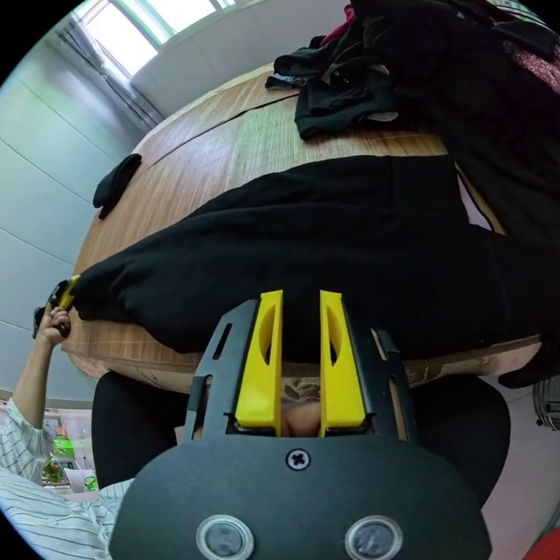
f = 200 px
- please estimate depth for the spot at 379,193
Report lengths in cm. Tell me briefly.
- The depth is 29.2 centimeters.
- Tell me the distance between the spot at 200,311 and the spot at 248,246. Report lengths in cm. Tell me briefly.
- I get 12.2 centimeters.
- Give the depth of the spot at 248,246 relative to the camera. Report lengths in cm. Tell me briefly.
- 31.3 centimeters from the camera.
- How much distance separates the camera from the spot at 163,365 (cm)? Tell me briefly.
- Depth: 36.2 centimeters.
- Is the spot at 200,311 further back in the scene than the spot at 219,151? Answer yes or no.
- no
